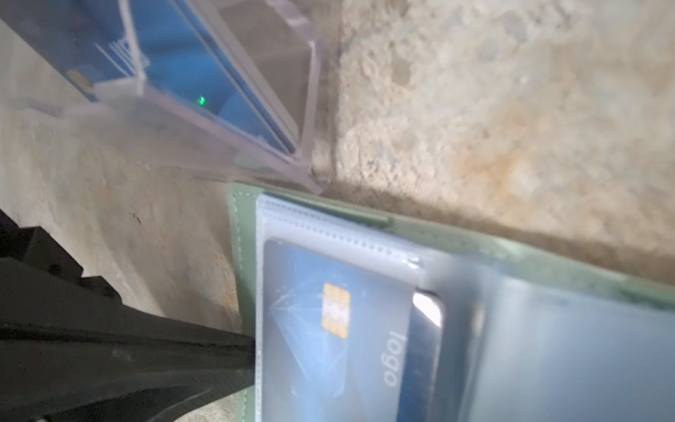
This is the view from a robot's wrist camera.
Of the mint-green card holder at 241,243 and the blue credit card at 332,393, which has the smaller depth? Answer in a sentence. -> Between the blue credit card at 332,393 and the mint-green card holder at 241,243, the nearer to the camera turns out to be the blue credit card.
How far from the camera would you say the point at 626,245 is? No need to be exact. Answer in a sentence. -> The camera sees the point at 626,245 at a depth of 6 centimeters.
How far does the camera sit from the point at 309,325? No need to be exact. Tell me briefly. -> The scene depth at the point at 309,325 is 10 centimeters.
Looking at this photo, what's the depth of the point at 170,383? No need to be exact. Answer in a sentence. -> The camera sees the point at 170,383 at a depth of 11 centimeters.
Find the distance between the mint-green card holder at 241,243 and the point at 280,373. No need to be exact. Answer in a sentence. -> The 3D distance between the mint-green card holder at 241,243 and the point at 280,373 comes to 5 centimeters.
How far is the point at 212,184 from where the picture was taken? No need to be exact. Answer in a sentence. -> The z-distance from the camera to the point at 212,184 is 15 centimeters.
